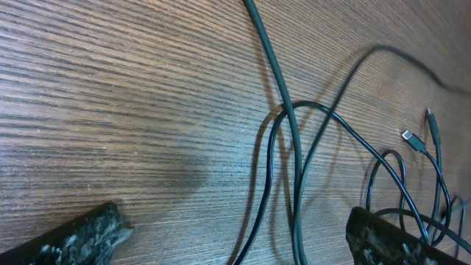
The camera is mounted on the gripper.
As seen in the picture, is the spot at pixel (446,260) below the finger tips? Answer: Yes
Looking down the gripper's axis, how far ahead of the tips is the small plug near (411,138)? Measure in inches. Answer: 5.6 in
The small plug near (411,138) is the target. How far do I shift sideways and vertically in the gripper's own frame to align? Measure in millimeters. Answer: Right by 178 mm / down by 38 mm
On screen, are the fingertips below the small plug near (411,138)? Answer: Yes
